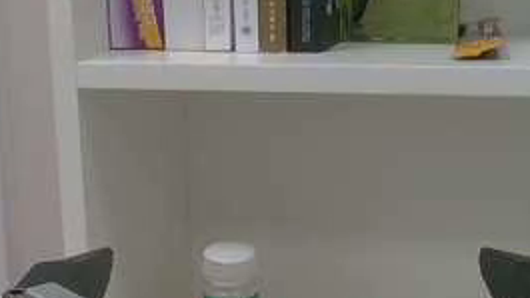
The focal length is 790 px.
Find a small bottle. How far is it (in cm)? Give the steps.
Pixel: (229, 263)
Edge pixels: (203, 287), (259, 287)
Size in the image = 259 − 203 = 56 px
Real size ≈ 4.0 cm
Depth = focal length × real size ÷ size in the image = 790 × 4.0 ÷ 56 = 56.4 cm
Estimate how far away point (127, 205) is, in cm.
62.8
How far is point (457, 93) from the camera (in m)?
0.484
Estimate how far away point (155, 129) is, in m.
0.691
